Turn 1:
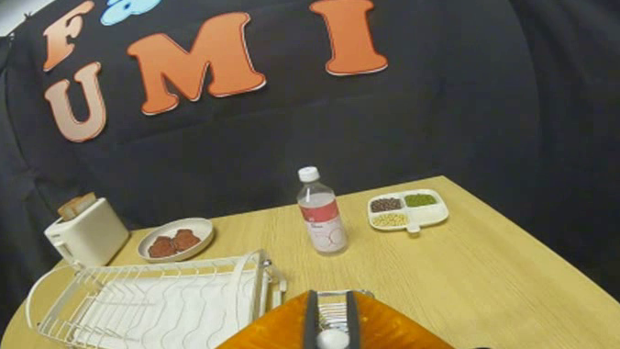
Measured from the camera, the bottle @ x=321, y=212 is 44.9cm away.
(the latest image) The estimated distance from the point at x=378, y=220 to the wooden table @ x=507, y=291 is 27.6cm.
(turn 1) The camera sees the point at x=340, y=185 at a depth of 76.9cm.
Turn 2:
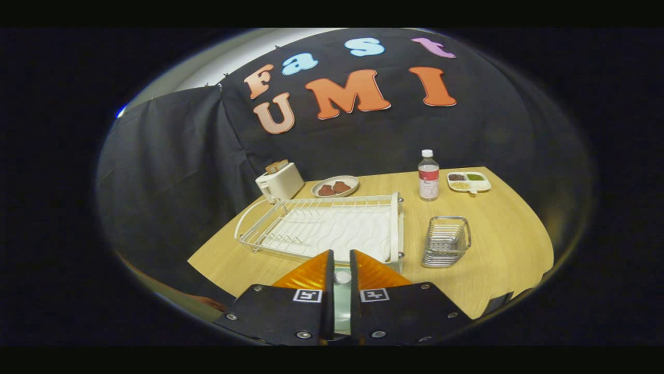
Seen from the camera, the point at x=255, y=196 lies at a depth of 110.1cm.
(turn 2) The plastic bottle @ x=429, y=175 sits 40.7cm from the camera.
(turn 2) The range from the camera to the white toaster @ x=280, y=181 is 66.5cm.
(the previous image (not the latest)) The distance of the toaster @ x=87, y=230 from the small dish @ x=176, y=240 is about 22.7cm.
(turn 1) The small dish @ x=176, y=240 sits 62.1cm from the camera.
